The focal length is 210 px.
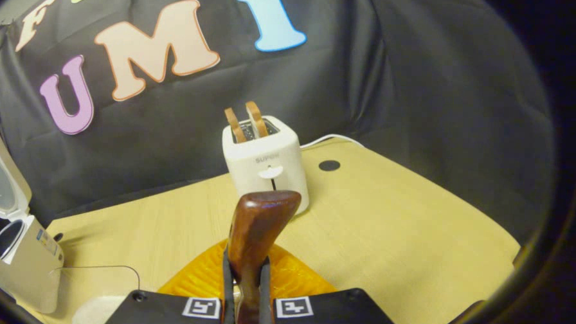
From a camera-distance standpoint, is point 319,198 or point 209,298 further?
point 319,198

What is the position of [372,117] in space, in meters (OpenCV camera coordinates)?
(0.329, -0.184, 0.731)

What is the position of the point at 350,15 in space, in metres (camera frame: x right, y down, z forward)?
(0.280, -0.622, 0.575)

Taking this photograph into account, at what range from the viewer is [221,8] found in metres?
0.479

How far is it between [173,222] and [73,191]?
55.5cm

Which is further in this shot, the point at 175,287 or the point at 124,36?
the point at 124,36

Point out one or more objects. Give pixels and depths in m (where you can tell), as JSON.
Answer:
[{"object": "wooden table", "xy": [401, 230], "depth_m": 0.303}, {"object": "open rice cooker", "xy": [25, 259]}, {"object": "pale bowl", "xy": [96, 315]}, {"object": "brown wooden spoon", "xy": [260, 220], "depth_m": 0.085}, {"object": "white toaster", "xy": [266, 162], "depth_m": 0.314}]

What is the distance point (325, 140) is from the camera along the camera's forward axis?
0.701m

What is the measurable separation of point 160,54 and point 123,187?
55.5 cm

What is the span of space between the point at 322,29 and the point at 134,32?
641 millimetres

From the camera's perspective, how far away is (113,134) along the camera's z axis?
1.643 feet

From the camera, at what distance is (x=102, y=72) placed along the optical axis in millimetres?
404

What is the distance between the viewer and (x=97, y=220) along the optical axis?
409 mm

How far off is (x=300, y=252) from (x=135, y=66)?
2.363 ft

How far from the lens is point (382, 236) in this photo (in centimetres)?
30.1

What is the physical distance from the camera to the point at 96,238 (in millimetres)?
335

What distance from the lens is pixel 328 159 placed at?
57.9cm

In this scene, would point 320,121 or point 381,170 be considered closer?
point 381,170
